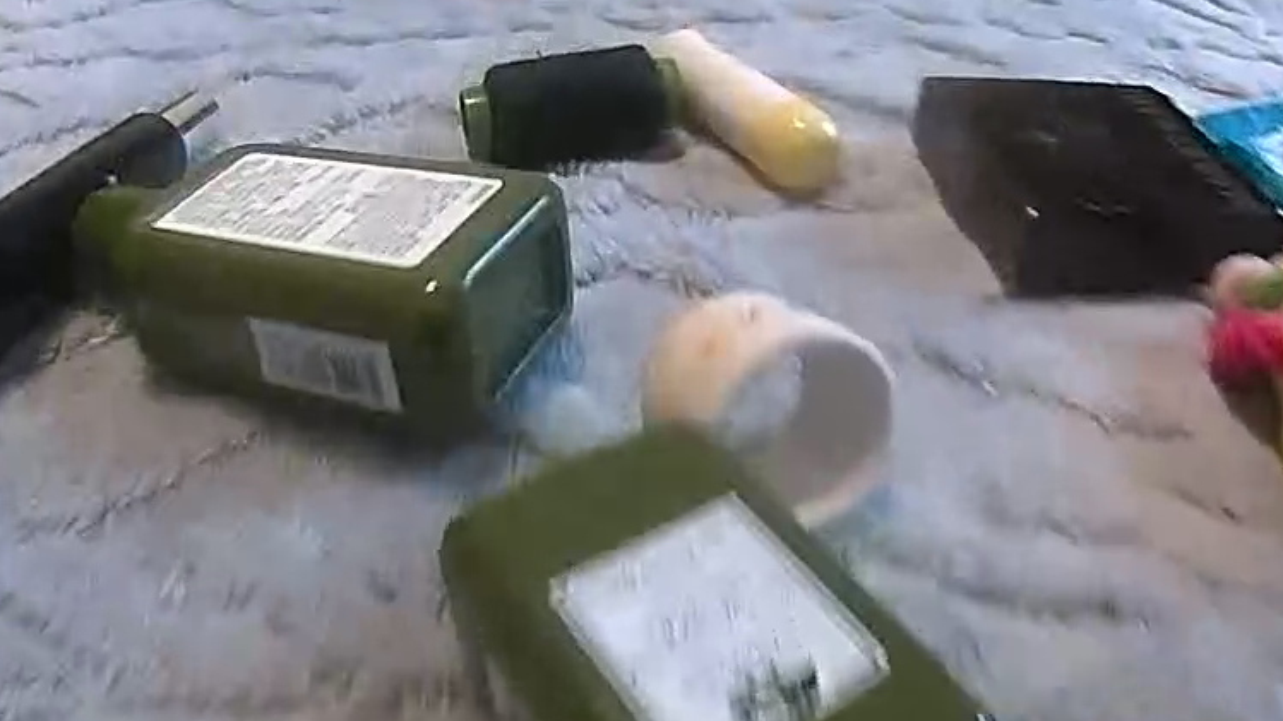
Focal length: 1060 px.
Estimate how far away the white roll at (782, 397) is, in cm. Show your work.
True span ≈ 3.9 cm
Edge pixels: (666, 325), (888, 464)
Span in pixels = √((888 - 666)² + (464 - 325)²) = 262 px
Depth = focal length × true span / span in pixels = 1060 × 3.9 / 262 = 15.8 cm
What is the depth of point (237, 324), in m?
0.162
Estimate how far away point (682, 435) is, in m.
0.131
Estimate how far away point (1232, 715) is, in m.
0.131
